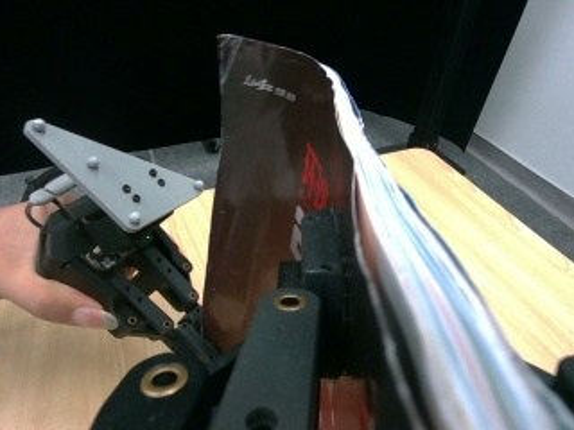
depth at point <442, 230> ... 47.2 cm.
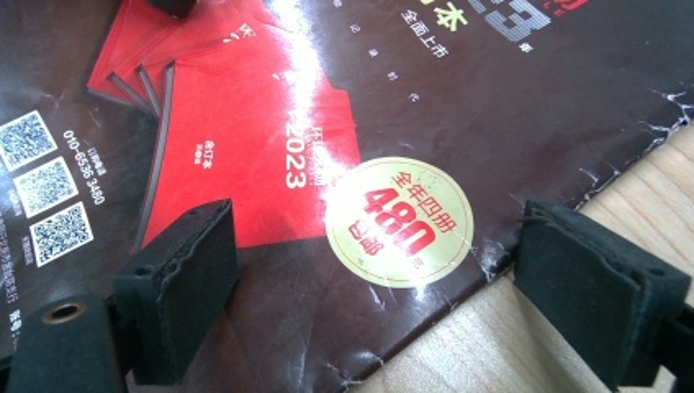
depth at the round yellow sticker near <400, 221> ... 10.6 cm.
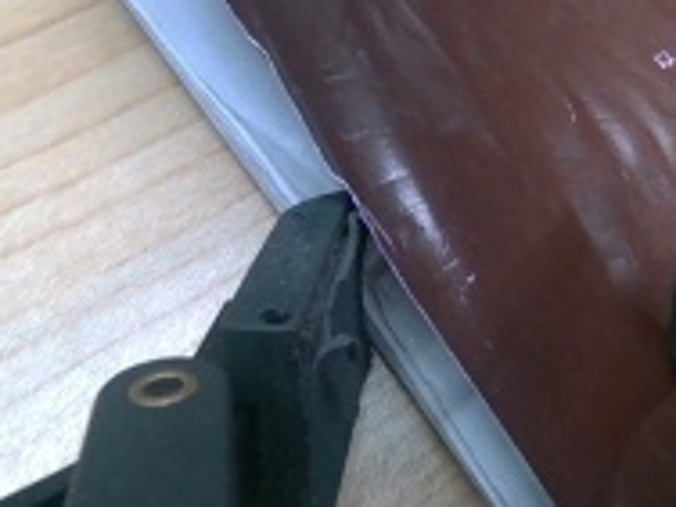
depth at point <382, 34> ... 11.3 cm.
